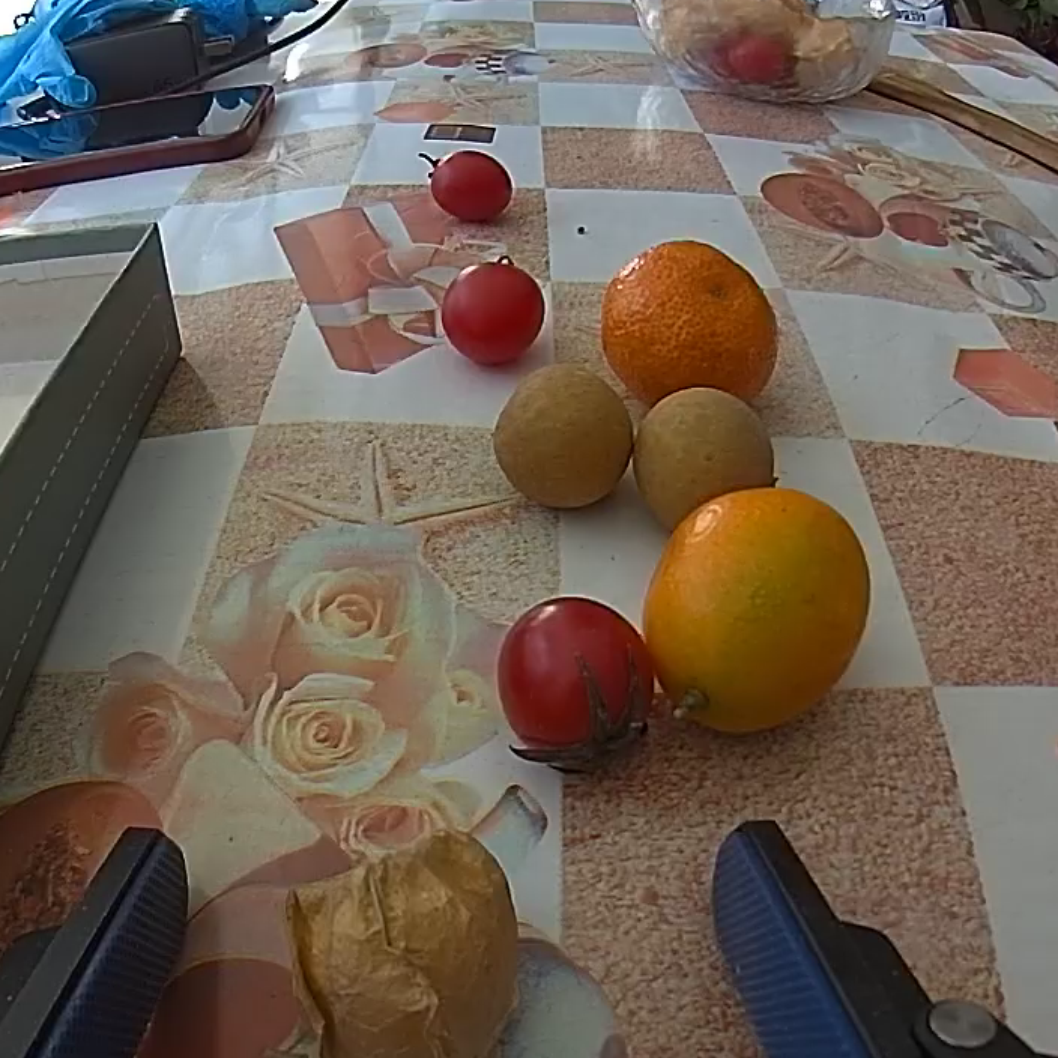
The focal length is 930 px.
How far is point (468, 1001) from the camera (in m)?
0.09
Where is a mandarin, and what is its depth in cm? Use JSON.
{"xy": [689, 322], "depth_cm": 16.6}
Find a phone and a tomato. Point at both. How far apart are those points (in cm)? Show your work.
Phone: at (87, 146), depth: about 31.9 cm
Tomato: at (571, 680), depth: about 12.2 cm
Gap in the image plane: about 25.3 cm
Depth gap = 31.9 - 12.2 = 19.7 cm
Total distance = sqrt(gap in the image plane^2 + depth gap^2) = sqrt(25.3^2 + 19.7^2) = 32.1 cm
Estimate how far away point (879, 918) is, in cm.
11.3
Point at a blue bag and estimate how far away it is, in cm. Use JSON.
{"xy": [63, 17], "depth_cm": 35.0}
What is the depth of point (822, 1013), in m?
0.08
